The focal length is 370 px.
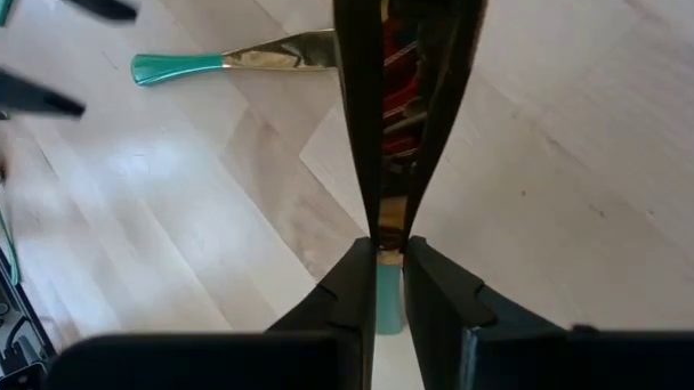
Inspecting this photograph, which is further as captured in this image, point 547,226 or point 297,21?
point 297,21

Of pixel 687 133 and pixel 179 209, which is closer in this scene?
pixel 687 133

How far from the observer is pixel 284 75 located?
0.207m

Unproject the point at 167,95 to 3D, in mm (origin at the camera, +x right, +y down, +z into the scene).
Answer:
(-128, -71, 267)

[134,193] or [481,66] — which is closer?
[481,66]

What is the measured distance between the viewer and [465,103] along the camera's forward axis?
0.157 metres

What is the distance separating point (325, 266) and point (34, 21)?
383 mm

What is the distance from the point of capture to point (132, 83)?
28.8 centimetres

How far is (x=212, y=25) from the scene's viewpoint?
0.759 ft

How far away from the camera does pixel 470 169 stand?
15.9cm

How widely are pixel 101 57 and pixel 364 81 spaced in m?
0.329

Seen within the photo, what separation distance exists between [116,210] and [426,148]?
33.7cm

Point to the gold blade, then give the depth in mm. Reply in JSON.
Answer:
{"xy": [387, 245], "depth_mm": 100}

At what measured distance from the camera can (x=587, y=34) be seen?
0.428 feet

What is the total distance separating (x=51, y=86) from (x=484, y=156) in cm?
40.9

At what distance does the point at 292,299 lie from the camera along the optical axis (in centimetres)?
22.9

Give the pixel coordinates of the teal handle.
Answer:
[387,306]

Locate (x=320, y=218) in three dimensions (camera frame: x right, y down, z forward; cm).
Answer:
(-1.5, 1.3, 20.8)

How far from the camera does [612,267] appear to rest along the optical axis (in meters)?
0.136
